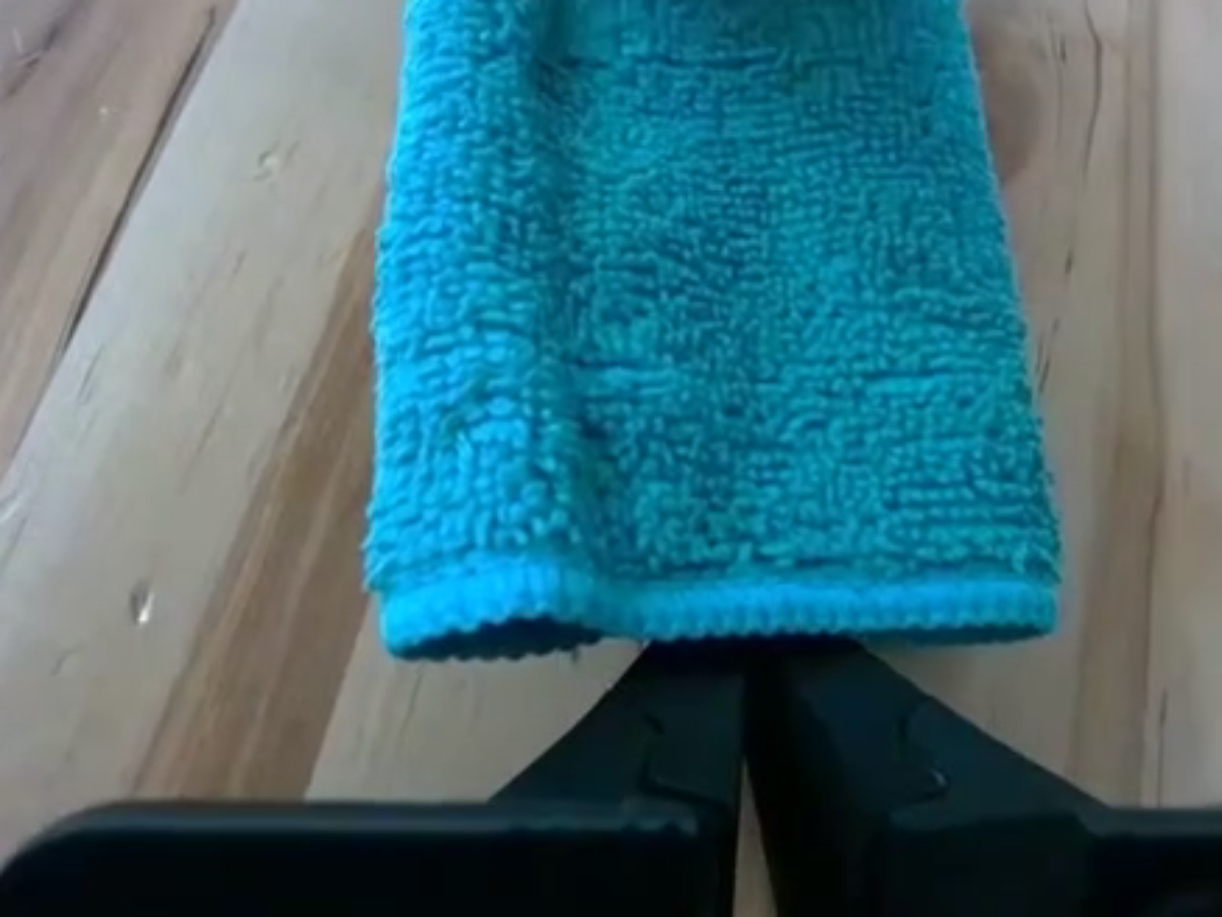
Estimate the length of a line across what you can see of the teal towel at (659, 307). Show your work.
True span ~ 6.7 cm
Edges: (376, 307), (1016, 307)
Span in pixels = 1016 - 376 = 640 px
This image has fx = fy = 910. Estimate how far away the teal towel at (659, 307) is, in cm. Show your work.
Depth = focal length * true span / span in pixels = 910 * 6.7 / 640 = 9.5 cm
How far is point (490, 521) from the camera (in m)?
0.080
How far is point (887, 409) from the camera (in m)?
0.094
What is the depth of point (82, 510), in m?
0.112
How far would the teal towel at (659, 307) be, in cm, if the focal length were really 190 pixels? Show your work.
Depth = focal length * true span / span in pixels = 190 * 6.7 / 640 = 2.0 cm
